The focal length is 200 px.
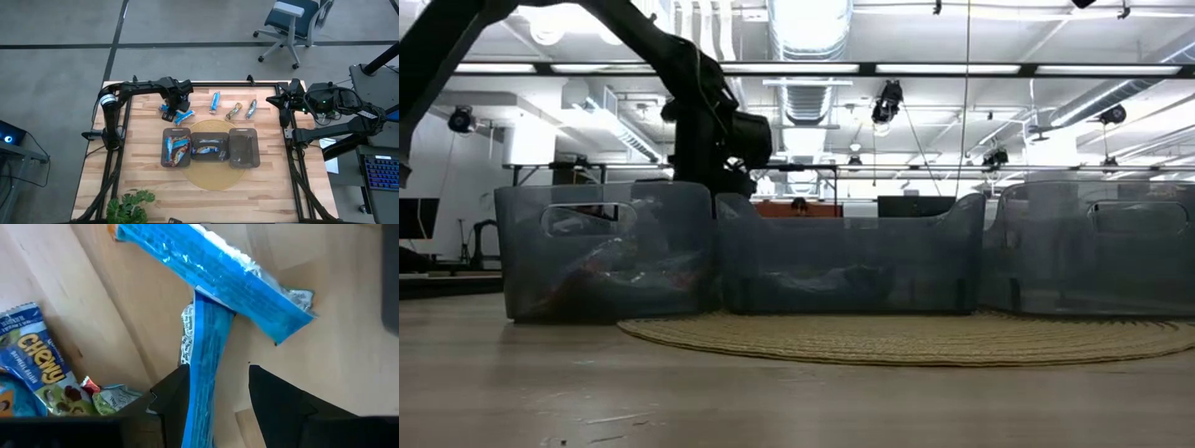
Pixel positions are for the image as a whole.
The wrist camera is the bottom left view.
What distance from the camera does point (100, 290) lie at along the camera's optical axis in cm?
12.8

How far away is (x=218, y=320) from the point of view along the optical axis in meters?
0.117

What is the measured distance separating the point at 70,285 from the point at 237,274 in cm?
10.4

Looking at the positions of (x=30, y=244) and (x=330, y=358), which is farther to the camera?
(x=330, y=358)

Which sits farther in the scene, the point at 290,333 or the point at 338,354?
the point at 338,354

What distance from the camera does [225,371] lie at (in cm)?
14.9

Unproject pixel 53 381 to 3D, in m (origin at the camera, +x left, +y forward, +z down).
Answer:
(0.092, 0.125, 0.027)

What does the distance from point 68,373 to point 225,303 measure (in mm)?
112

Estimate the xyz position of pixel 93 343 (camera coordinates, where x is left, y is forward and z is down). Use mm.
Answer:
(75, 140, 4)

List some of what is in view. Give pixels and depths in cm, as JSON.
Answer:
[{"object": "blue bar", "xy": [204, 367], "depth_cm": 12.0}, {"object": "multicoloured chewy bar", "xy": [37, 364], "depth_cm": 12.2}]

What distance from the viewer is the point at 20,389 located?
130 mm

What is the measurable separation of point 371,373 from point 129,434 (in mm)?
184

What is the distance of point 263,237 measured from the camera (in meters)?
0.119

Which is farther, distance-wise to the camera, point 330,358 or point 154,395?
point 330,358

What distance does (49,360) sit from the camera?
125 mm

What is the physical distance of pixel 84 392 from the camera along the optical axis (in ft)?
0.448

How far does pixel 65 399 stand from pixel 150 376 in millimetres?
55

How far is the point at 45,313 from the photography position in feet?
0.435
